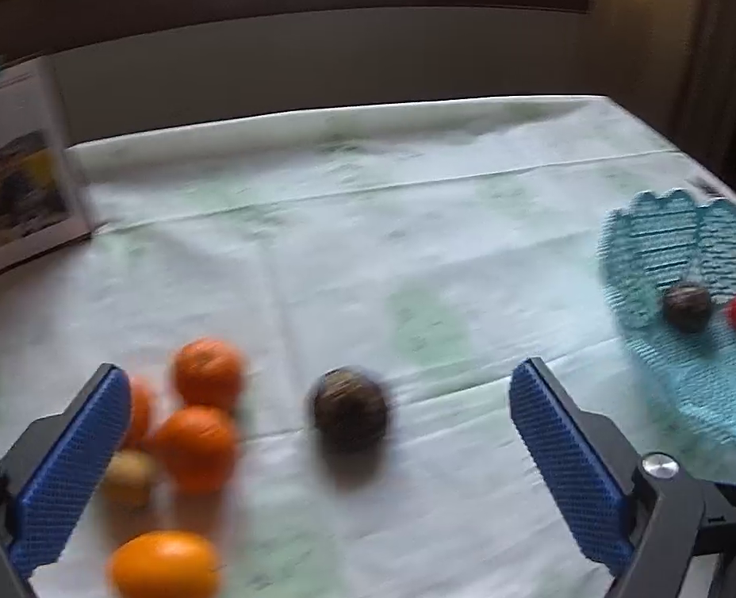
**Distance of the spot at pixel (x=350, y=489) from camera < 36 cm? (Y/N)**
Y

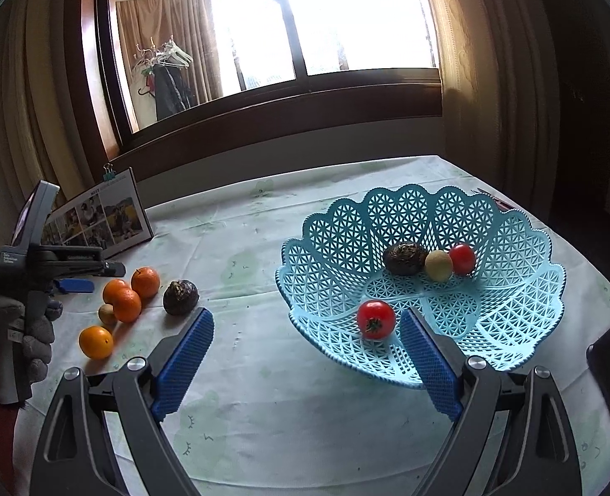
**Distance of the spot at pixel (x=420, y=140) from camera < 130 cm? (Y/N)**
Y

